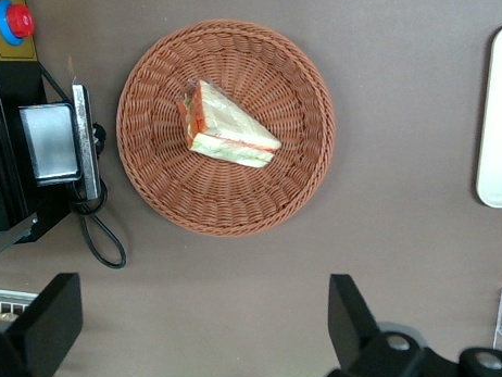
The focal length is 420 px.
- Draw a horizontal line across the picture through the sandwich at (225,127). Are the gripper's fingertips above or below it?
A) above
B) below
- B)
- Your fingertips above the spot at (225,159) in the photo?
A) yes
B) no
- B)
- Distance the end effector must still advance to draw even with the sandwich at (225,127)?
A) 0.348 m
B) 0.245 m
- A)
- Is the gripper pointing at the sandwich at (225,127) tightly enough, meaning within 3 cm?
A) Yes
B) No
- A)
